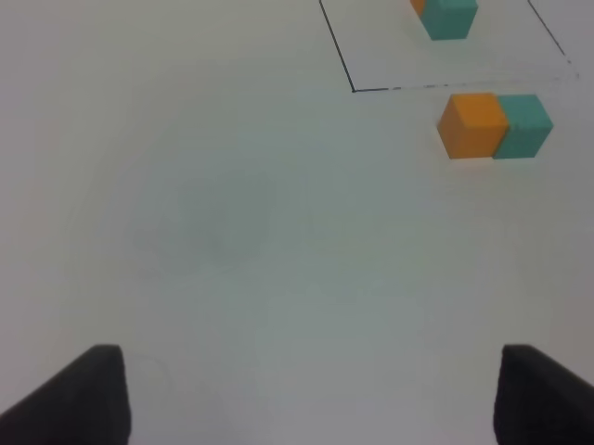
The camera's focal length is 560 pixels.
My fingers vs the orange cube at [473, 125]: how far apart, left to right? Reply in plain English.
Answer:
0.141 m to the right, roughly.
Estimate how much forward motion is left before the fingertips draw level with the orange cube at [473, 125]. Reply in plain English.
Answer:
0.360 m ahead.
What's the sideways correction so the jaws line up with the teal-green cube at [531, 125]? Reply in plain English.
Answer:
0.187 m to the right, approximately.
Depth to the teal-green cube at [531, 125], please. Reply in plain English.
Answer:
0.467 m, roughly.
